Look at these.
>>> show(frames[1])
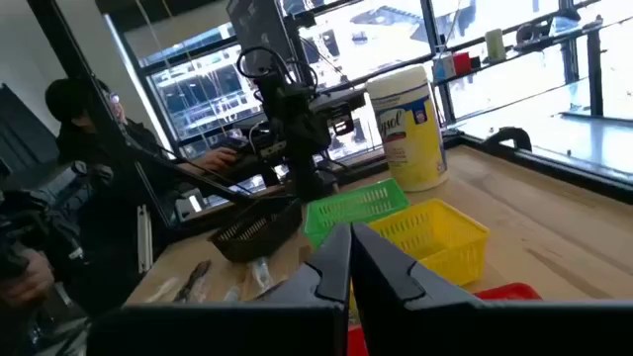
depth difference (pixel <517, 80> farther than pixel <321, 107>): 2.79 metres
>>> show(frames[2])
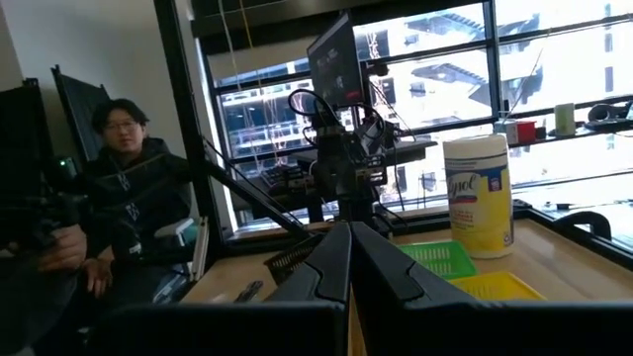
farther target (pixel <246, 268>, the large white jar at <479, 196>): Pixel <246, 268>
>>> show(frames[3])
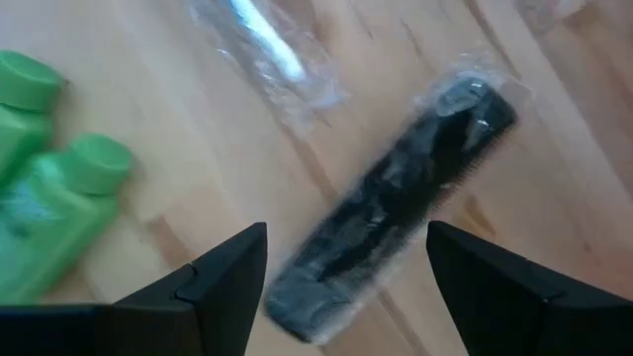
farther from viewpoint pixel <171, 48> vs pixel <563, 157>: Pixel <171, 48>
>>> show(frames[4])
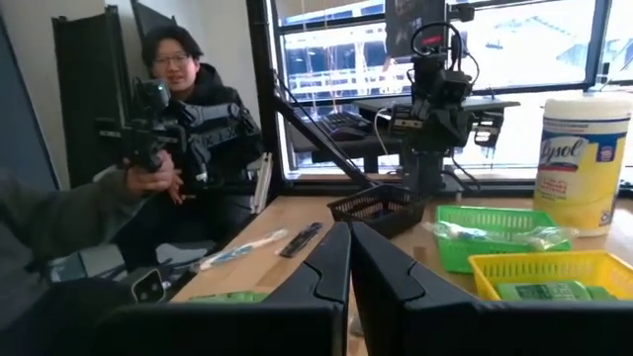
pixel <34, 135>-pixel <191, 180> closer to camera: Pixel <191, 180>
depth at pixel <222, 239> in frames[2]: 0.76 metres
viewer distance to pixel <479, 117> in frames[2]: 3.33 metres
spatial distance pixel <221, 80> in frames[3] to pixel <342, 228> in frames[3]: 0.08 metres
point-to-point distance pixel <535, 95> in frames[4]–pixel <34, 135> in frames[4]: 3.75 metres
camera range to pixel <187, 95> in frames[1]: 3.26 metres
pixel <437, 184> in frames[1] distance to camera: 0.57 metres
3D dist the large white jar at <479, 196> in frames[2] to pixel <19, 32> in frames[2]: 2.94 metres
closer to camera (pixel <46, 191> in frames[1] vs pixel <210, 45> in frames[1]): Pixel <46, 191> in frames[1]
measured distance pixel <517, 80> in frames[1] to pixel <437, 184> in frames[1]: 3.51 metres
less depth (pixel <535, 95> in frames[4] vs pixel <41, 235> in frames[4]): Pixel <41, 235> in frames[4]
